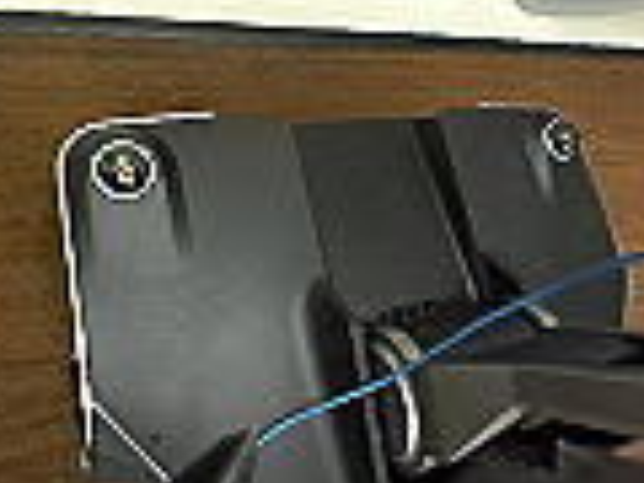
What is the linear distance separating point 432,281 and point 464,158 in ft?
0.510

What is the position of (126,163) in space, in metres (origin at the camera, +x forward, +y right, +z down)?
(0.433, -0.173, -0.069)

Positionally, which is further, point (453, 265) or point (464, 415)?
point (453, 265)

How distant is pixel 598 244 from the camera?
62.6cm

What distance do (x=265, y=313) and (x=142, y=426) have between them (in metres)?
0.138

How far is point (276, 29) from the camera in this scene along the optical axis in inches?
32.50

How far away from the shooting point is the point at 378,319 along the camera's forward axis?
50.6 cm

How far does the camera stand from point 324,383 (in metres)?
0.440

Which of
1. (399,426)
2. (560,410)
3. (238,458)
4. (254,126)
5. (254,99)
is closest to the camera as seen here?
(238,458)

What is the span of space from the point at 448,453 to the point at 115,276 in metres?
0.308

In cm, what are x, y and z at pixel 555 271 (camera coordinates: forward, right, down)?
(58.4, 28.1, 3.6)

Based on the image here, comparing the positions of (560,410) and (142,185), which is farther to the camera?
(142,185)

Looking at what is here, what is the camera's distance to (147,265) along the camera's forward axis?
43.3 centimetres

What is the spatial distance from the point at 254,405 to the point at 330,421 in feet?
0.222

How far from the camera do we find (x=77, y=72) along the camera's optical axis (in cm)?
60.1

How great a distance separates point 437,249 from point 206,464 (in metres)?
0.487

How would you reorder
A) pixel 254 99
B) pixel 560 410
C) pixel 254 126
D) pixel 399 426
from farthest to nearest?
pixel 254 99 → pixel 254 126 → pixel 399 426 → pixel 560 410

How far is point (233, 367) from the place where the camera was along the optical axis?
0.430 meters

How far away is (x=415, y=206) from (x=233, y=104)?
288 mm

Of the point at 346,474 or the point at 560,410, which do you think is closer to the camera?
the point at 560,410

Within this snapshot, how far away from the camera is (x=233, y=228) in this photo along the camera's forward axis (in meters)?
0.465

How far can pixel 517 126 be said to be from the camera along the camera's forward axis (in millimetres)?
624

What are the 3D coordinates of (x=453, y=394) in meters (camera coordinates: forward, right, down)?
(0.358, 0.097, 0.113)
